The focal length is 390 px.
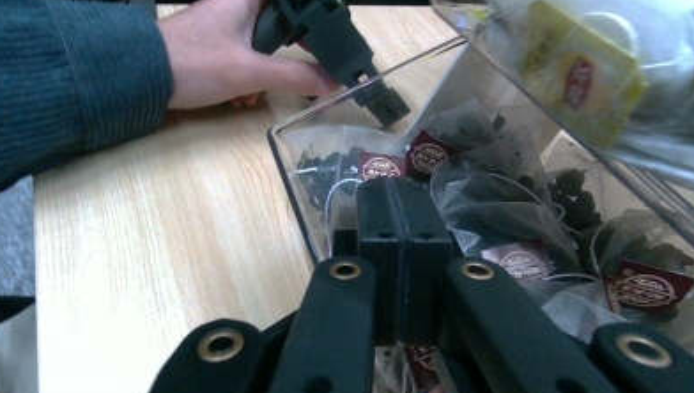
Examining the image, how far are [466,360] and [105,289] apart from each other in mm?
169

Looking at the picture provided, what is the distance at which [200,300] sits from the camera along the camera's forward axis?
7.15 inches

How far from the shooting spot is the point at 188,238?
0.661 ft

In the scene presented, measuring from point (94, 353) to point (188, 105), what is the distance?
140mm

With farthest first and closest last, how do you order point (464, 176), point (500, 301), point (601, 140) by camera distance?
point (464, 176) → point (601, 140) → point (500, 301)

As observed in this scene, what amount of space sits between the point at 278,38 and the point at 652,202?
0.731 feet

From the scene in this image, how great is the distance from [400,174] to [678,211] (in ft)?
0.306

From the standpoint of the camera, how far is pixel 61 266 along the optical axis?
178 millimetres

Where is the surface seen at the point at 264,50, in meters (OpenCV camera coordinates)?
(-0.054, -0.096, 0.252)

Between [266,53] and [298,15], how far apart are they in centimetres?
4.3

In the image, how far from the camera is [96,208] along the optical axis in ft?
0.660

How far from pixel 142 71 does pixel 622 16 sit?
20.8 centimetres

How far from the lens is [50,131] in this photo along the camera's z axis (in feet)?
0.597

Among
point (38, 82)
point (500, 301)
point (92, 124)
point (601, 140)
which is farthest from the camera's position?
point (92, 124)

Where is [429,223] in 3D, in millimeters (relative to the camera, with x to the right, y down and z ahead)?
(18, 6, 85)

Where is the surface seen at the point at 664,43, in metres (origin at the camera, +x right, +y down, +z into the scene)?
(0.057, -0.028, 0.068)

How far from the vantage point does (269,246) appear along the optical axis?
0.209m

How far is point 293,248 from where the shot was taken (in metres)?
0.211

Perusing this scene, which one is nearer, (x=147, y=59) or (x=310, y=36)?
(x=147, y=59)

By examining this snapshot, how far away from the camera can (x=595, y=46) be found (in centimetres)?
7.8

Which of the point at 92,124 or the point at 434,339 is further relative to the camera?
the point at 92,124

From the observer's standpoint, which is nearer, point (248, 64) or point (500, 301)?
point (500, 301)

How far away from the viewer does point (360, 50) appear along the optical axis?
234 millimetres
